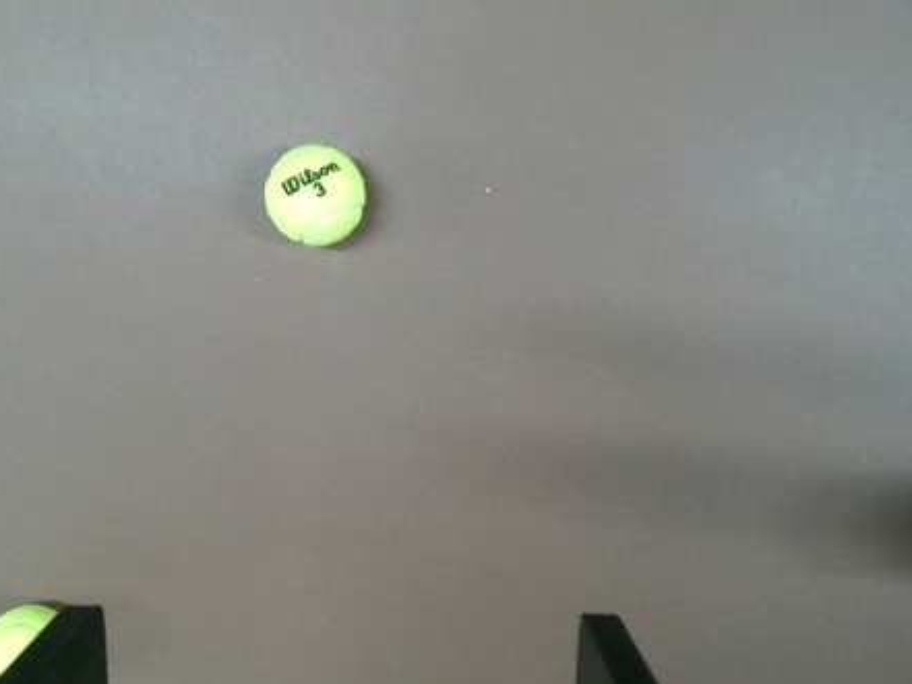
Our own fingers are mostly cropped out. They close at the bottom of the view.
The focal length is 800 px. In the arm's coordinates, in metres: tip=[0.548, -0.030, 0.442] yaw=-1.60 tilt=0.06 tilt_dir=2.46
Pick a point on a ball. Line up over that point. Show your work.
Ball: at (315, 193)
Where the gripper would land: (401, 357)
Offset right in the picture ~ -0.052 m
Offset up in the picture ~ 0.120 m
Picture right, in the arm's axes = (cos(yaw), sin(yaw)) = (cos(-1.60), sin(-1.60)) = (-0.029, -1.000)
Picture up, in the arm's axes = (-sin(yaw), cos(yaw)) = (1.000, -0.029)
Move = offset right * picture right + offset up * picture up = -0.052 * (-0.029, -1.000) + 0.120 * (1.000, -0.029) = (0.122, 0.049) m
New position = tip + move = (0.548, -0.030) + (0.122, 0.049) = (0.670, 0.019) m
Distance to move = sqrt(0.122**2 + 0.049**2) = 0.131 m
Lined up to begin with (within 0.02 m)? 0.131 >= 0.02, so no
